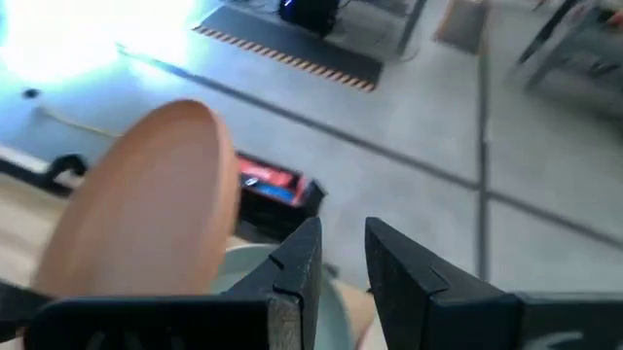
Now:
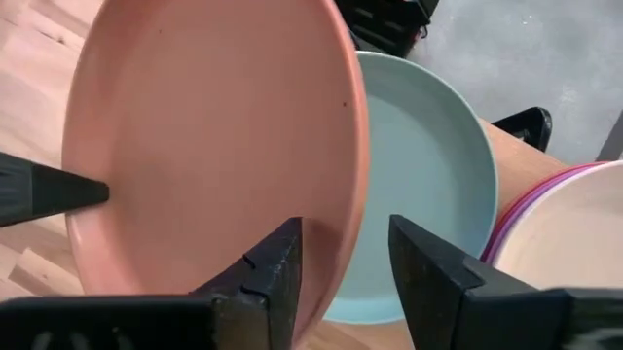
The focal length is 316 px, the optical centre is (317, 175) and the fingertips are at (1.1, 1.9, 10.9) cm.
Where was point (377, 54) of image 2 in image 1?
[260, 246]
